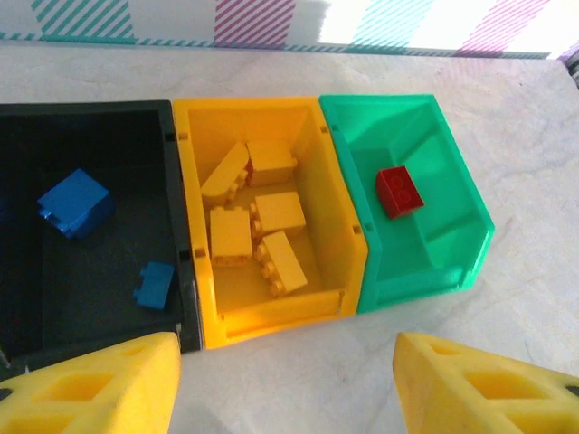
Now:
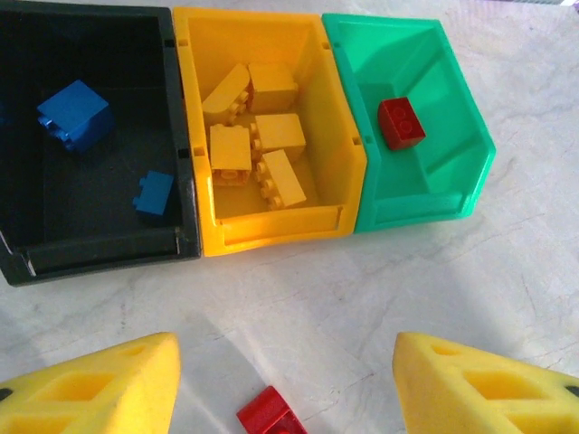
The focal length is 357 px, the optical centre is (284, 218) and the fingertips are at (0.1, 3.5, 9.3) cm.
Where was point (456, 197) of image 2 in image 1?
[457, 272]
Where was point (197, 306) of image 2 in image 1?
[199, 397]
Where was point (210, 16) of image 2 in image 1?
[209, 106]
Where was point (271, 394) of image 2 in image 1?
out of view
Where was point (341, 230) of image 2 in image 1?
[343, 312]
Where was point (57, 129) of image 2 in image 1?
[57, 222]
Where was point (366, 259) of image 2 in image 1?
[369, 335]
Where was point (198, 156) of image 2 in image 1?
[199, 258]
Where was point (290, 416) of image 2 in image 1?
out of view
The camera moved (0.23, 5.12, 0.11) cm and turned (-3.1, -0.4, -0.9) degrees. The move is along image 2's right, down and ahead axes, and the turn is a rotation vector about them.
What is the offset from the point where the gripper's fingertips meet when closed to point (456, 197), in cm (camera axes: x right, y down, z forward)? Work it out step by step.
In image 1: (457, 272)
Lens distortion: small
Corrected for the turn = (457, 272) rotated by (3.1, 0.4, 0.9) degrees = (458, 255)
Disparity in y = 255 − 197 = 58 px
Pixels from centre = 255 − 218 = 37 px
Depth = (focal length × move down − pixels from centre × move ahead) / disparity = (357 × 5.12 − 37 × 0.11) / 58 = (1827.84 − 4.07) / 58 = 1823.77 / 58 = 31.4 cm
Right of the camera ≈ 15.3 cm
Down from the camera ≈ -1.8 cm
Offset = (right, down, depth) − fingertips = (15.3, -1.8, 31.4) − (0.1, 3.5, 9.3) = (15.2, -5.3, 22.1) cm
Between the fingers? no
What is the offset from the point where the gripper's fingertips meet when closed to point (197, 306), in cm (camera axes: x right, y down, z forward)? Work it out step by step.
In image 1: (199, 397)
Lens distortion: small
Corrected for the turn = (199, 397) rotated by (3.1, 0.4, 0.9) degrees = (201, 372)
Disparity in y = 372 − 306 = 66 px
Pixels from centre = 372 − 218 = 154 px
Depth = (focal length × move down − pixels from centre × move ahead) / disparity = (357 × 5.12 − 154 × 0.11) / 66 = (1827.84 − 16.94) / 66 = 1810.9 / 66 = 27.4 cm
Right of the camera = (x − centre x) × depth / focal length = (197 − 284) × 27.4 / 357 = -6.7 cm
Down from the camera = (y − centre y) × depth / focal length = (306 − 218) × 27.4 / 357 = 6.8 cm
Offset = (right, down, depth) − fingertips = (-6.7, 6.8, 27.4) − (0.1, 3.5, 9.3) = (-6.8, 3.3, 18.1) cm
Between the fingers? no
